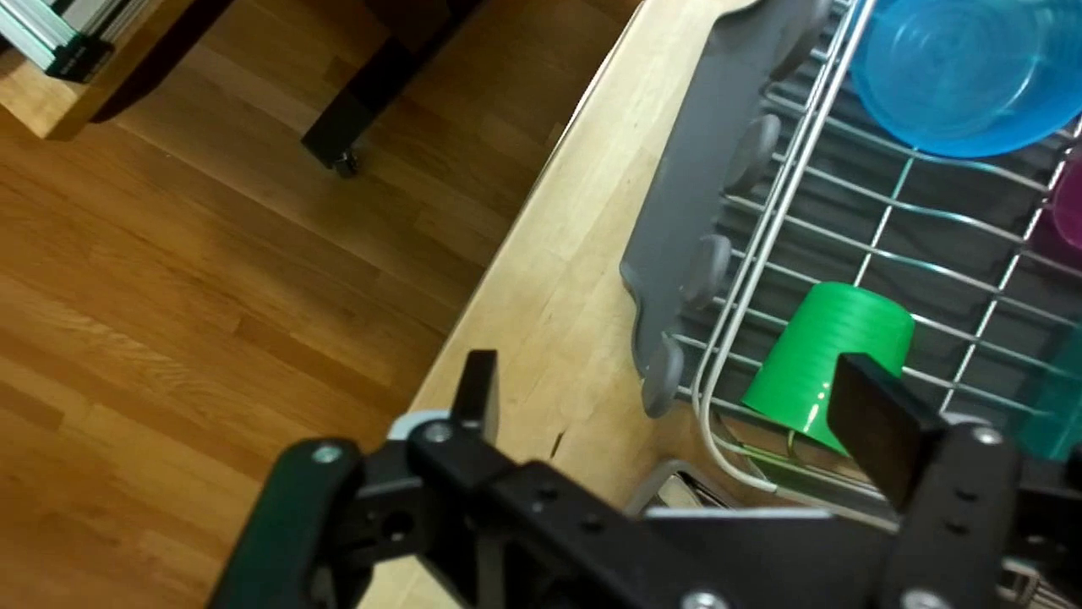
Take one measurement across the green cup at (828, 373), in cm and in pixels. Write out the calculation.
True size ~ 8.6 cm
Edge pixels: (795, 429), (876, 294)
Size in the image = sqrt((876 - 795)**2 + (429 - 294)**2) = 157 px
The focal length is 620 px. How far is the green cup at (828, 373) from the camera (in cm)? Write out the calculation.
Distance from the camera = focal length * true size / size in the image = 620 * 8.6 / 157 = 34.0 cm
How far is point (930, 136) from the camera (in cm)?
34.4
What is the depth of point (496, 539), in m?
0.09
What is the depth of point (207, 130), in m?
1.29
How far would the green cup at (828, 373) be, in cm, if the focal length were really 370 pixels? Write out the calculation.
Distance from the camera = focal length * true size / size in the image = 370 * 8.6 / 157 = 20.3 cm
